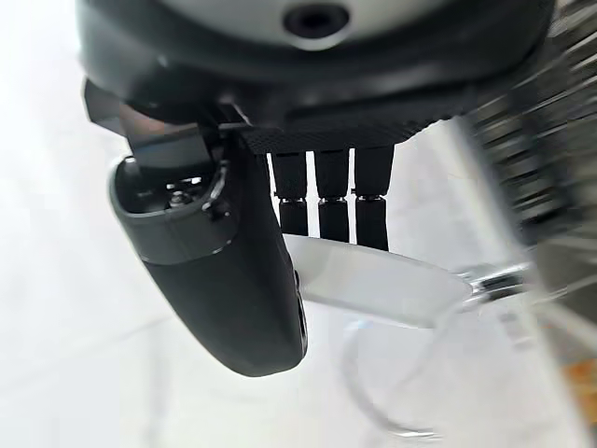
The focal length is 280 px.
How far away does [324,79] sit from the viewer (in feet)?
0.147

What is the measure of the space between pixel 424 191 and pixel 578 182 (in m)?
0.204

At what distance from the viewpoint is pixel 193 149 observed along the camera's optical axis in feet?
0.172

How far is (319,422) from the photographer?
47.4 centimetres

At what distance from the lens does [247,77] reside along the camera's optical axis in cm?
4.4

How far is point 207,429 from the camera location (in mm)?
468

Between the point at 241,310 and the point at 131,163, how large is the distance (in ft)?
0.133

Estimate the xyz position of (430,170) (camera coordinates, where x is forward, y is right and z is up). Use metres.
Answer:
(0.474, 0.224, 0.106)

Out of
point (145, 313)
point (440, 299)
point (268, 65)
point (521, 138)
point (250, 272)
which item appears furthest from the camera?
point (145, 313)

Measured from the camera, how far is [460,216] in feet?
1.557

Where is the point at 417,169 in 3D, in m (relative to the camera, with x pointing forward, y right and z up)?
(0.479, 0.204, 0.108)

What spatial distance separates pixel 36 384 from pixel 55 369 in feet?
0.138

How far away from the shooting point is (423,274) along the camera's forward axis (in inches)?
4.34

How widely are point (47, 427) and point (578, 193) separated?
83.7 centimetres

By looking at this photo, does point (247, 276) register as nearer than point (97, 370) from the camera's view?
Yes

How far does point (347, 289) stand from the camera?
104 millimetres

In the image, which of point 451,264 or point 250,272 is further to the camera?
point 451,264

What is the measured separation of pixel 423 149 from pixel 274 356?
479 mm

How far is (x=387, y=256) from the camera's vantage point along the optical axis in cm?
10.6

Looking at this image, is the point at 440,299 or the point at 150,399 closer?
the point at 440,299

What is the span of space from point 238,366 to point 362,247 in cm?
5.9

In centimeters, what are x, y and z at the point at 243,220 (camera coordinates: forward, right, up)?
(6.0, -1.1, 0.3)

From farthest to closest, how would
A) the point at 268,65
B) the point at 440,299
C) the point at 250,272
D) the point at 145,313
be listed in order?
the point at 145,313, the point at 440,299, the point at 250,272, the point at 268,65
